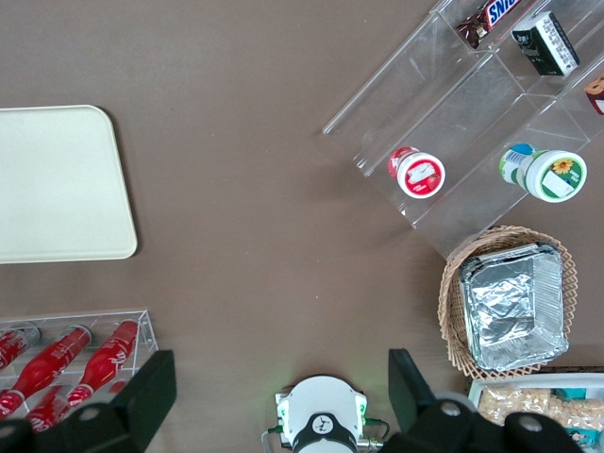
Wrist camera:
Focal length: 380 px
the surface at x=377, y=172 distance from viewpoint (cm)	61.0
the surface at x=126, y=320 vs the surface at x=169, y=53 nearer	surface at x=169, y=53
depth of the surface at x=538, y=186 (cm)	39.2
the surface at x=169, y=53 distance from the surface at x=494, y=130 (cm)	50.8
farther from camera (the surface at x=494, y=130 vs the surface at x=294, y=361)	surface at x=294, y=361
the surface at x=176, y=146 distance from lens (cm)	59.6
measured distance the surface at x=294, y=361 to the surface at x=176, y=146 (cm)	45.7
